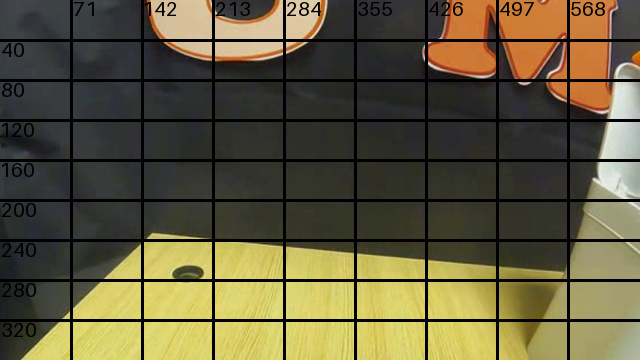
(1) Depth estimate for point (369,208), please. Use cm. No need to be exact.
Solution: 53
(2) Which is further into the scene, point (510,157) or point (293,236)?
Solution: point (293,236)
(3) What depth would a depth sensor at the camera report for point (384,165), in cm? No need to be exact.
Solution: 50
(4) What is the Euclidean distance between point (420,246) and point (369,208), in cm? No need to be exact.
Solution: 11
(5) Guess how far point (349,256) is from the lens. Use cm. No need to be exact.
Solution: 56
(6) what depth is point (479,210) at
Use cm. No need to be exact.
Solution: 50
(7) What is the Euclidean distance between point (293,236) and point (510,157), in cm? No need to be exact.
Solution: 34
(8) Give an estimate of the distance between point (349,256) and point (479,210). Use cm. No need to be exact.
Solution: 22
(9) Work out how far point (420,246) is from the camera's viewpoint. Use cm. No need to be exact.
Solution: 55
